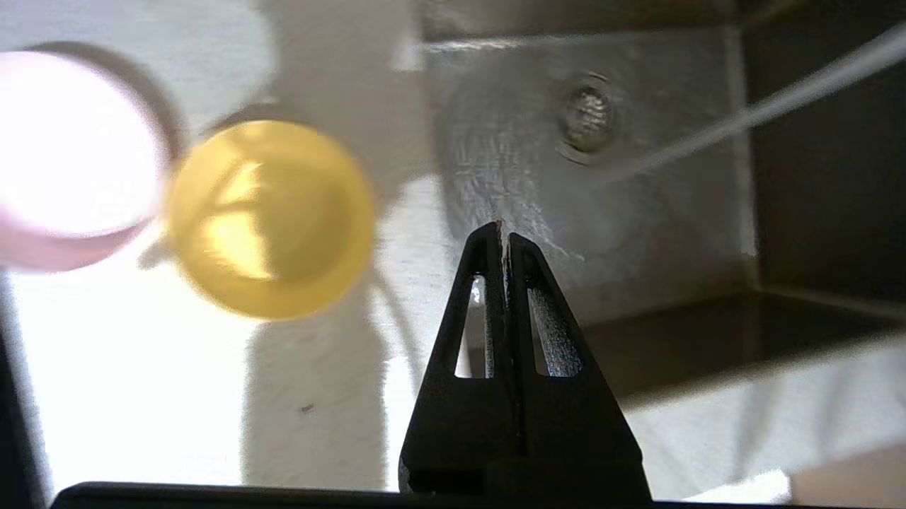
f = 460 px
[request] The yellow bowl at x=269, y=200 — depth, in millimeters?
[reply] Looks like 318 mm.
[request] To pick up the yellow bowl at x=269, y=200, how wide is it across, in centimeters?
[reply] I'd put it at 12 cm.
